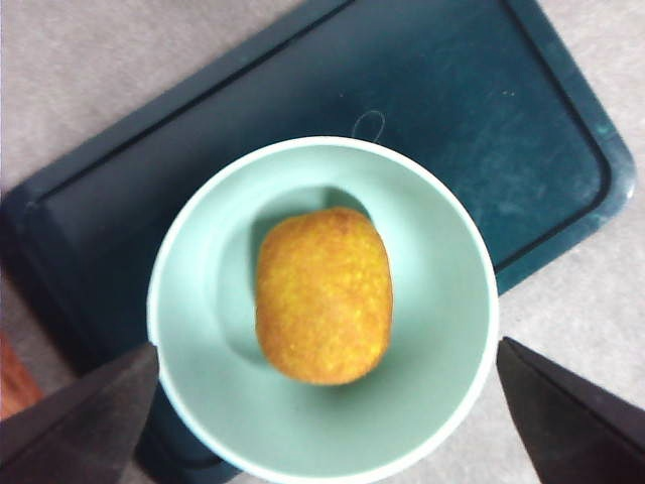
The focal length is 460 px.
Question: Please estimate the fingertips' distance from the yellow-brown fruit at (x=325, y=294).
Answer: Around 4.7cm to the yellow-brown fruit at (x=325, y=294).

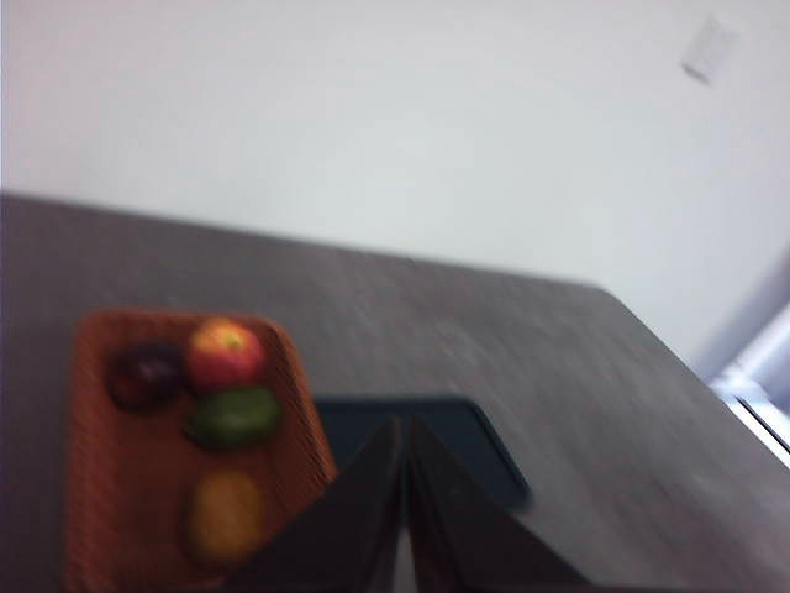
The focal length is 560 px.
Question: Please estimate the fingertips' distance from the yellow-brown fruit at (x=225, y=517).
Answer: Around 34.3cm to the yellow-brown fruit at (x=225, y=517).

